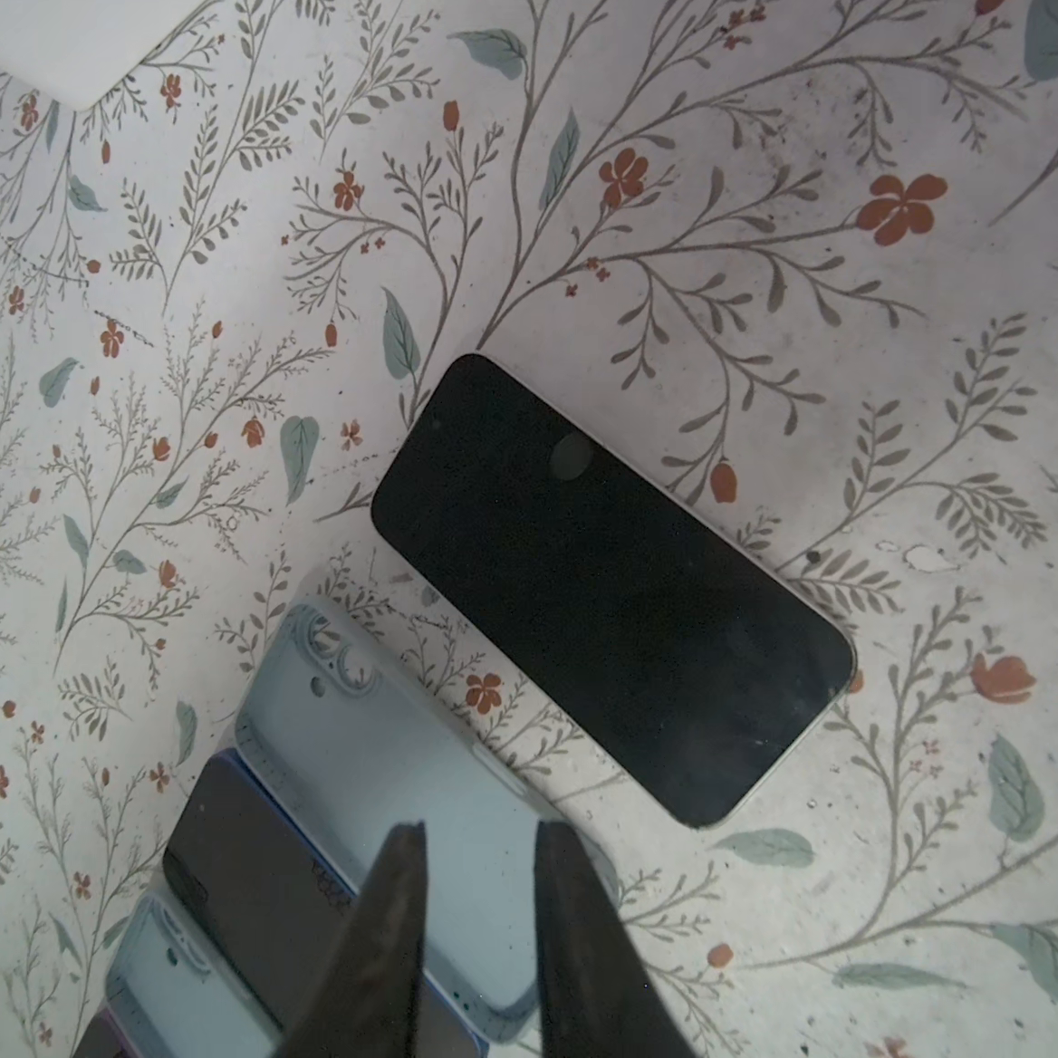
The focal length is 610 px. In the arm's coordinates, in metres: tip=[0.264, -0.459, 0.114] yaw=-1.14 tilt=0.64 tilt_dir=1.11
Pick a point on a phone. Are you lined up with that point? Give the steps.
Phone: at (610, 588)
Where the gripper would land if lowered vertically: (614, 690)
Offset right in the picture ~ -0.001 m
Offset up in the picture ~ 0.029 m
Picture right, in the arm's axes = (cos(yaw), sin(yaw)) = (cos(-1.14), sin(-1.14)) = (0.418, -0.909)
Picture up, in the arm's axes = (-sin(yaw), cos(yaw)) = (0.909, 0.418)
Move = offset right * picture right + offset up * picture up = -0.001 * (0.418, -0.909) + 0.029 * (0.909, 0.418) = (0.026, 0.013) m
New position = tip + move = (0.264, -0.459) + (0.026, 0.013) = (0.290, -0.446) m
Distance to move = sqrt(0.026**2 + 0.013**2) = 0.029 m
Lined up (within 0.02 m)? 0.029 >= 0.02, so no
